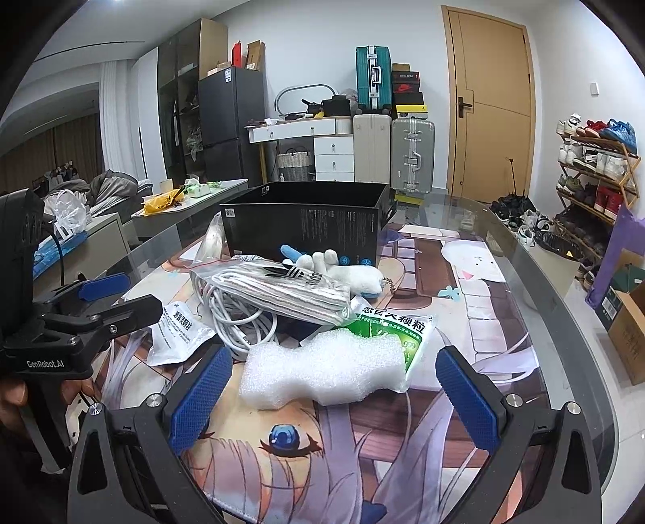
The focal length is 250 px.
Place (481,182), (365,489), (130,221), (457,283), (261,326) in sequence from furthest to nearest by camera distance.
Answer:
1. (481,182)
2. (130,221)
3. (457,283)
4. (261,326)
5. (365,489)

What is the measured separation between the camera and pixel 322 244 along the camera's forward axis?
0.790 ft

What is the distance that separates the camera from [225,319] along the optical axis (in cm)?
16.2

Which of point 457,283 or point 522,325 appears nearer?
point 522,325

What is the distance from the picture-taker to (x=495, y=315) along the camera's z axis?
0.193 m

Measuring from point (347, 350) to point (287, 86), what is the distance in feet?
9.140

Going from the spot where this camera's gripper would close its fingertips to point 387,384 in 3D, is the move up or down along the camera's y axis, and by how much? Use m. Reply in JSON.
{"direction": "down", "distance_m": 0.020}

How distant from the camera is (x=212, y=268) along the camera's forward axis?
0.168 meters

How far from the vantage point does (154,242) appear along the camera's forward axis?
1.309 feet

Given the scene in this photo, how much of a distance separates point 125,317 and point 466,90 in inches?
106.49

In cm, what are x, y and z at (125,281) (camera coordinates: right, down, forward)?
(-20.9, 0.2, 18.3)

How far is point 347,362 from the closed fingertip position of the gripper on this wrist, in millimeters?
10

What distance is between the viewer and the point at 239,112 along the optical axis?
184.2 cm

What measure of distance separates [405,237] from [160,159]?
3375mm

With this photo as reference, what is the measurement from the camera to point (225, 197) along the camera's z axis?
1.220 meters

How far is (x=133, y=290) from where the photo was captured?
246mm

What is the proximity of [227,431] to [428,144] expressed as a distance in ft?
6.698

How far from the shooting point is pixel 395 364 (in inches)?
4.74

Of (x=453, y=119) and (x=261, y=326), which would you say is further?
(x=453, y=119)

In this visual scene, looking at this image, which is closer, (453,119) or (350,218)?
(350,218)

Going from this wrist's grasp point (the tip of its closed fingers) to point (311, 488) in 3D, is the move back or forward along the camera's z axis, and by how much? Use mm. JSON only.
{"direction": "back", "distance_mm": 38}

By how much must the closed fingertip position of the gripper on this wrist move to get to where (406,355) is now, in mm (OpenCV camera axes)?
(44, 11, 17)

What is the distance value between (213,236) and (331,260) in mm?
125

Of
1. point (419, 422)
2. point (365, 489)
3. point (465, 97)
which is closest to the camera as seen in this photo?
point (365, 489)

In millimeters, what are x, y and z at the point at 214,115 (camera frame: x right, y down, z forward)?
(-1208, -1653, 1861)

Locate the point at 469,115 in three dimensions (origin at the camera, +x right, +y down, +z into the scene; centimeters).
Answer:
(128.9, -156.5, 171.1)

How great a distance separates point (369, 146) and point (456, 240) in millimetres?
1777
